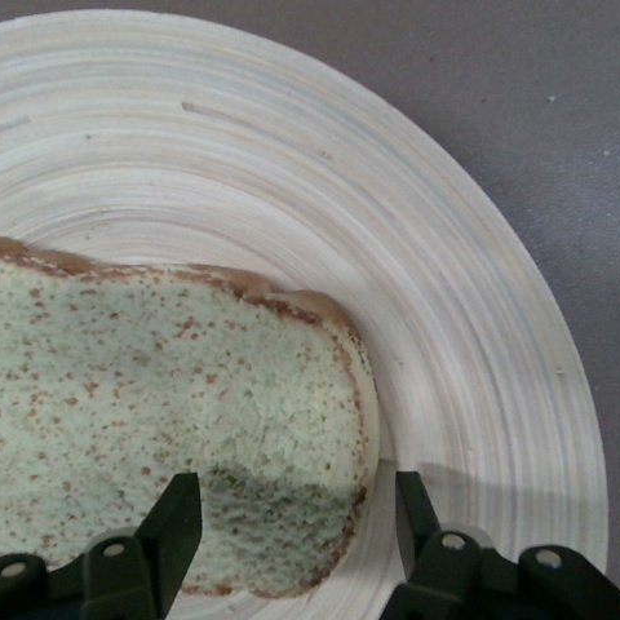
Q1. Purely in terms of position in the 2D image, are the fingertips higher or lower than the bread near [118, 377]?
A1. Lower

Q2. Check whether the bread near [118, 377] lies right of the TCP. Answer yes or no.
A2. No

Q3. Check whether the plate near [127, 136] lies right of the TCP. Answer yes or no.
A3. No

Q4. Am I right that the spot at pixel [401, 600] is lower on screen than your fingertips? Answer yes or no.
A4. Yes

